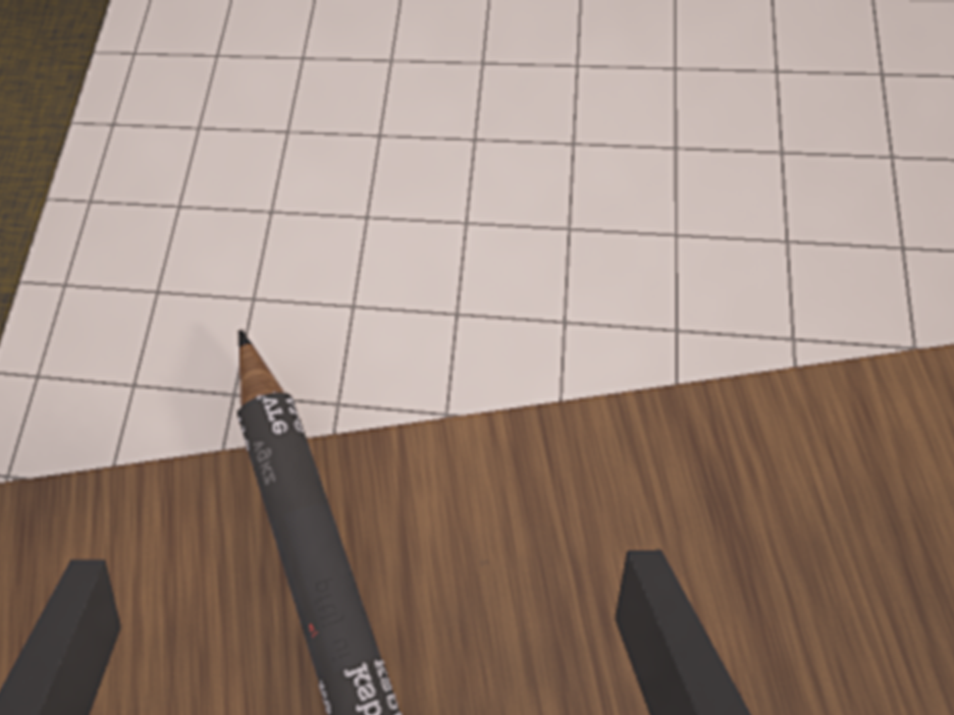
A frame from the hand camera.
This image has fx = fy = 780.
**Quick sanity check: is the marker closer than 100 mm to the end effector tips? Reply YES or NO.**
YES

**How far should you strafe to line up with point (875, 420)? (in mm) Answer in a sentence.**
The sideways correction needed to align the end effector with point (875, 420) is 148 mm to the right.

**What is the depth gap between the gripper fingertips and point (875, 420), along the approach direction only? (in mm) Answer in a sentence.**
The along-axis distance from the fingertips to point (875, 420) works out to 81 mm.

